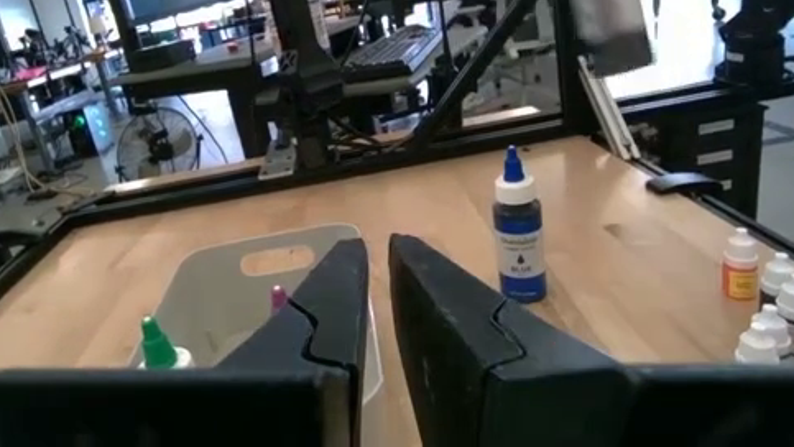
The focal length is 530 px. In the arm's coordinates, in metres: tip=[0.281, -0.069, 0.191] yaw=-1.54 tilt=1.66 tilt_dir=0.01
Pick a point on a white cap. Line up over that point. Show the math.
White cap: at (755, 350)
Going straight down, the gripper lands: below the picture
Error right in the picture: about 0.188 m
Error up in the picture: about 0.136 m
Picture right, in the arm's axes = (cos(yaw), sin(yaw)) = (cos(-1.54), sin(-1.54)) = (0.031, -1.000)
Picture up, in the arm's axes = (-sin(yaw), cos(yaw)) = (1.000, 0.031)
Move = error right * picture right + error up * picture up = 0.188 * (0.031, -1.000) + 0.136 * (1.000, 0.031) = (0.142, -0.184) m
Target = tip + move = (0.281, -0.069) + (0.142, -0.184) = (0.423, -0.253) m
Distance to move = sqrt(0.142^2 + (-0.184)^2) = 0.232 m
Lined up to begin with (within 0.02 m)? 0.232 >= 0.02, so no
